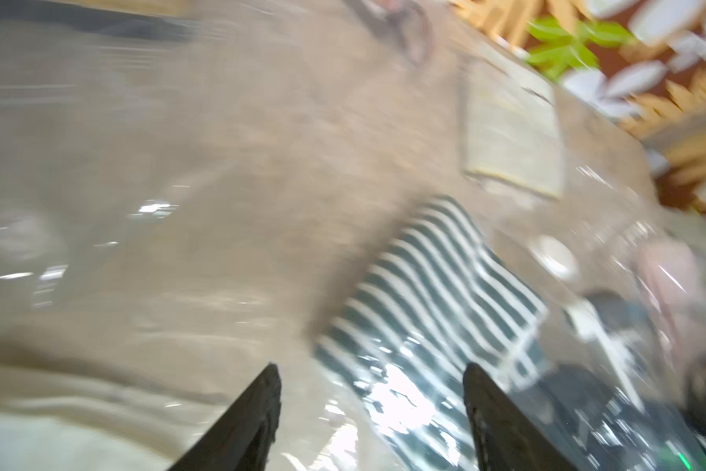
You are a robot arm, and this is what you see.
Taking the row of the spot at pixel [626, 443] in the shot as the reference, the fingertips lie above it.
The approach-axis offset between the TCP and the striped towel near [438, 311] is 11.2 cm.
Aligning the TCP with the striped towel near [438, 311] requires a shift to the right.
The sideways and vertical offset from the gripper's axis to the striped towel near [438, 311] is 5.3 cm right and 7.5 cm down.
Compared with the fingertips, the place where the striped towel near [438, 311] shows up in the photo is higher.
